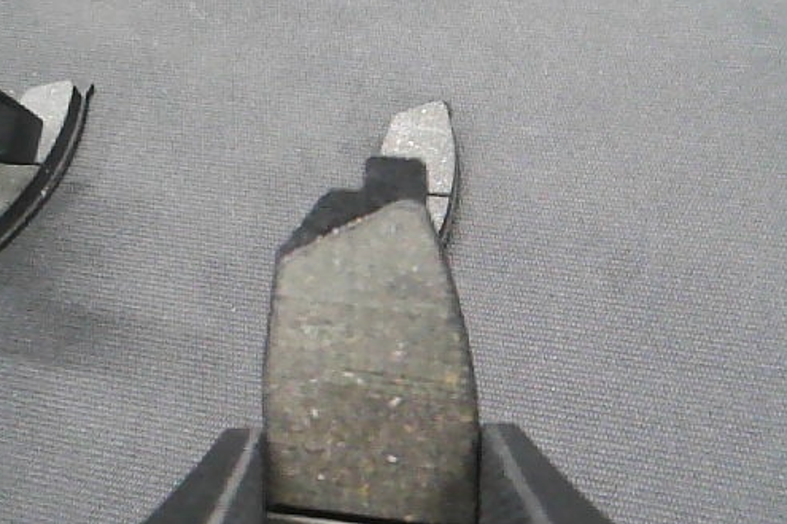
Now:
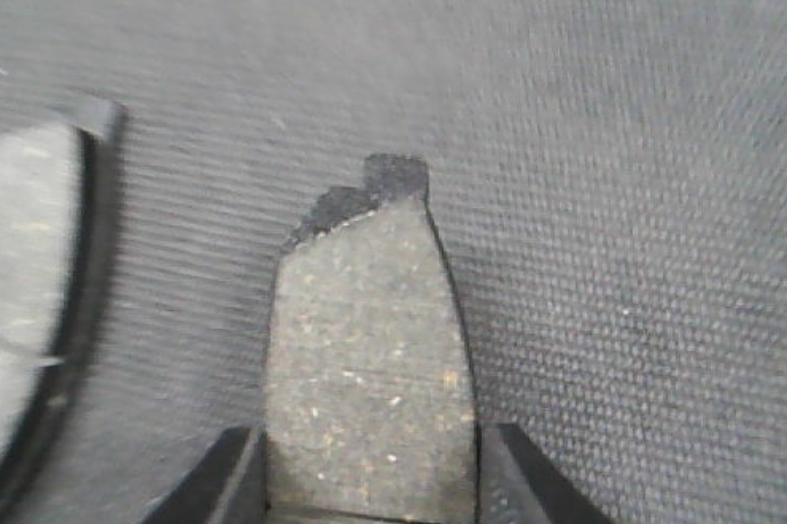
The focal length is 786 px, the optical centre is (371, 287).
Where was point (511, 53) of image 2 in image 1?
[257, 68]
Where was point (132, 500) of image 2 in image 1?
[63, 238]
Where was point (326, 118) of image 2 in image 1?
[178, 90]
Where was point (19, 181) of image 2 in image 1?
[35, 105]
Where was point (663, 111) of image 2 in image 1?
[313, 86]
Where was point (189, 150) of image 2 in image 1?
[115, 103]
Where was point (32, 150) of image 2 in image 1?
[43, 93]
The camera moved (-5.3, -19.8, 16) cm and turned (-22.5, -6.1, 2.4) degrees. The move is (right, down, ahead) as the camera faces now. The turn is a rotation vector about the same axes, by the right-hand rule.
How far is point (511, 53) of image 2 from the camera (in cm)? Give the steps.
In image 1: (257, 68)
Lens distortion: small
Without the rotation = (257, 68) rotated by (22.5, 6.1, -2.4) degrees = (309, -318)
Disparity in y = -318 - 53 = -371 px
Pixels from centre = -318 - 287 = -605 px
Depth = (focal length · move down - pixels from centre · move ahead) / disparity = (786 · (-19.8) - (-605) · 16) / (-371) = (-15562.8 - (-9680)) / (-371) = -5882.8 / (-371) = 15.9 cm
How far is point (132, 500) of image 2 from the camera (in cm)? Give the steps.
In image 1: (63, 238)
Lens distortion: small
Without the rotation = (63, 238) rotated by (22.5, 6.1, -2.4) degrees = (122, -76)
Disparity in y = -76 - 500 = -576 px
Pixels from centre = -76 - 287 = -363 px
Depth = (focal length · move down - pixels from centre · move ahead) / disparity = (786 · (-19.8) - (-363) · 16) / (-576) = (-15562.8 - (-5808)) / (-576) = -9754.8 / (-576) = 16.9 cm
